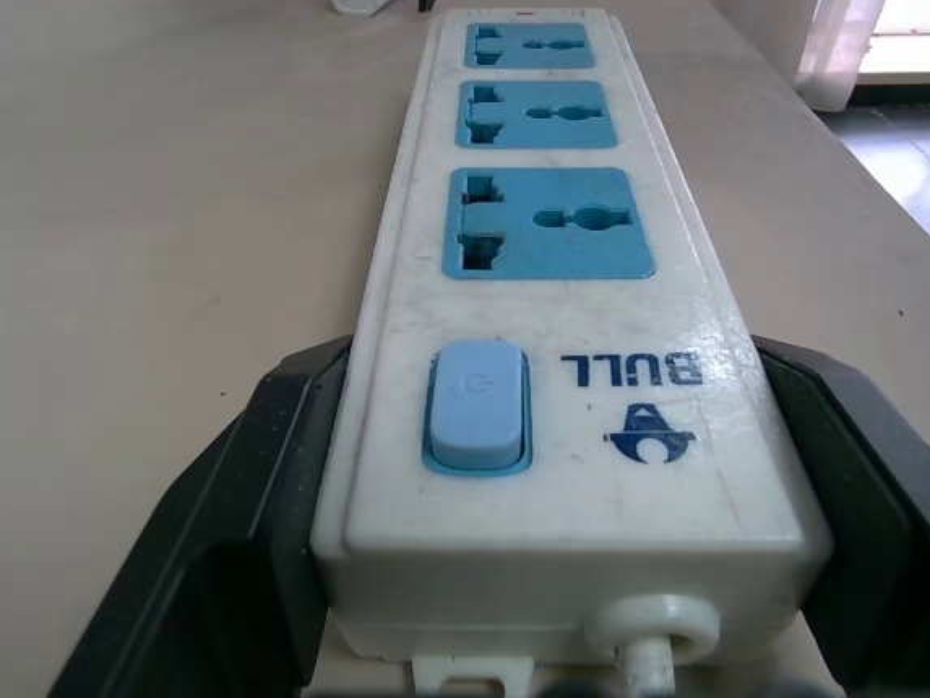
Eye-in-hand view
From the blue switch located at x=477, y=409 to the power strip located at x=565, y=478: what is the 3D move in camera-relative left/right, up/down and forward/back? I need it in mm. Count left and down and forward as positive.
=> (-10, +7, -3)
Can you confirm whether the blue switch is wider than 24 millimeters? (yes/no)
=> no
